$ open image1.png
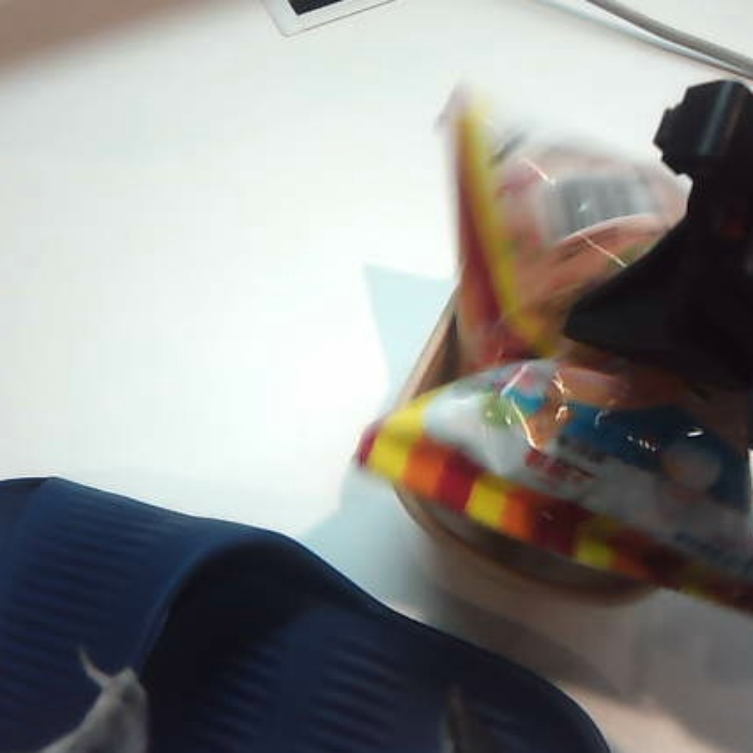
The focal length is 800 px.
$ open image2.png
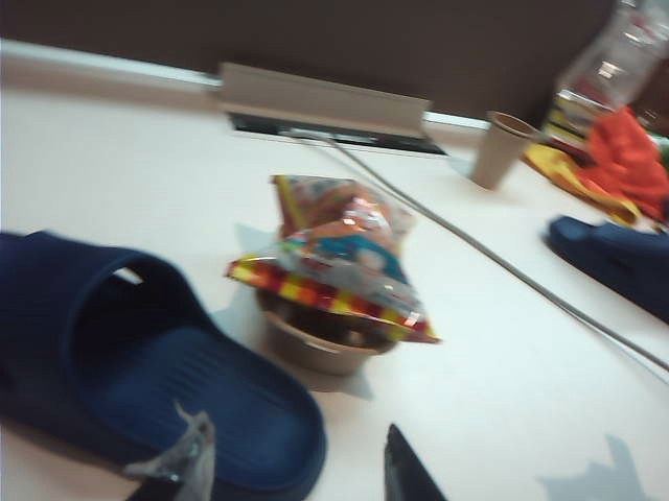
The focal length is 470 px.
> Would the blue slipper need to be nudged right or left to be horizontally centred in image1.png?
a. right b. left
a
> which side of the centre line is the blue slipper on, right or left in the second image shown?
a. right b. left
b
